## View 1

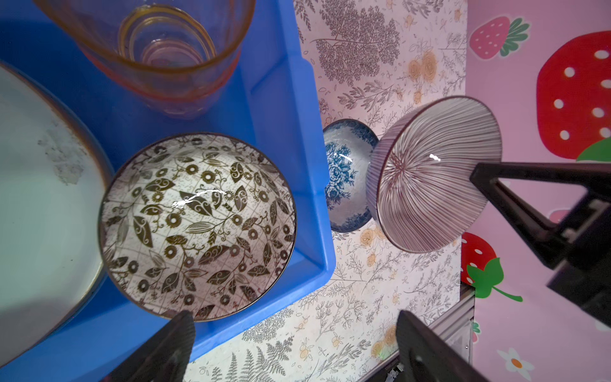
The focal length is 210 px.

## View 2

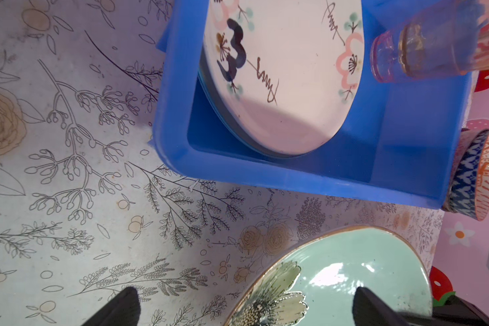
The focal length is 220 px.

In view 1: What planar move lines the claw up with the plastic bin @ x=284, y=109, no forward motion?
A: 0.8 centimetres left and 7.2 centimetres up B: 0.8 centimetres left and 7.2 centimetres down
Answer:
A
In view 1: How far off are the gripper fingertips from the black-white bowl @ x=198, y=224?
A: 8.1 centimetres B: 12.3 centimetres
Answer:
B
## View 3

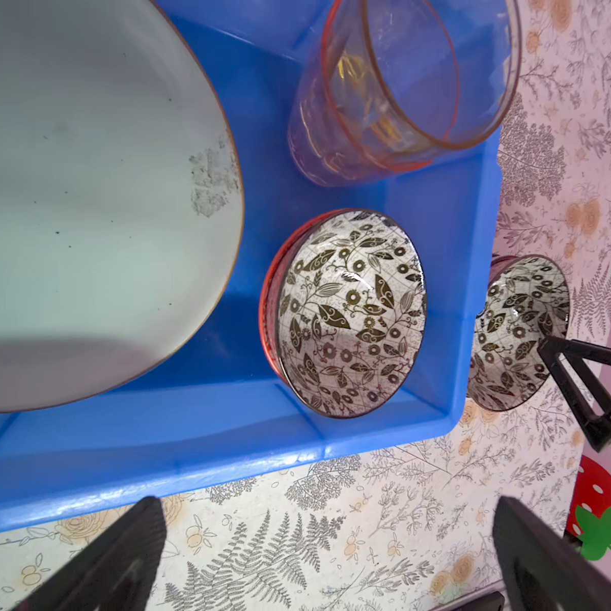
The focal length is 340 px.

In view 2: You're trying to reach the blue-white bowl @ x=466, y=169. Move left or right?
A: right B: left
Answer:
A
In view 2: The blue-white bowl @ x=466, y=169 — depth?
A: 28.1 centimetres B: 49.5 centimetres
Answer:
A
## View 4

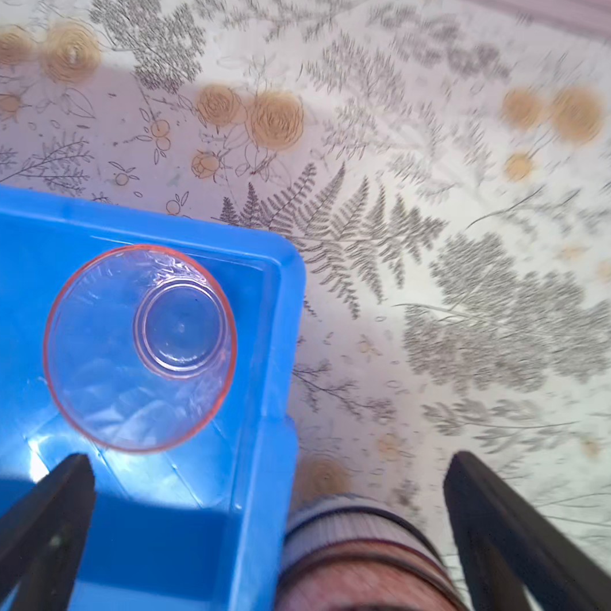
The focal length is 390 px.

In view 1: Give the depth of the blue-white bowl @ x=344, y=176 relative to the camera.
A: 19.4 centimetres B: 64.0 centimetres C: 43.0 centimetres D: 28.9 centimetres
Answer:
D
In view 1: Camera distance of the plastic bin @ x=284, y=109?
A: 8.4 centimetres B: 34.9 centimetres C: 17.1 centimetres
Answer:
C
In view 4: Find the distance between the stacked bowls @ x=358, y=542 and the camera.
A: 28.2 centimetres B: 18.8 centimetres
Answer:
B
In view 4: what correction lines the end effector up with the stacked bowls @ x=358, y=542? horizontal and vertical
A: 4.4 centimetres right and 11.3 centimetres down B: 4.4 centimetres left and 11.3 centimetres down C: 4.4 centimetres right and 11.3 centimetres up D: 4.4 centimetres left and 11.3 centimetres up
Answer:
A
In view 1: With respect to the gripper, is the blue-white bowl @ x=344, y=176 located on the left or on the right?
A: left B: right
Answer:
B
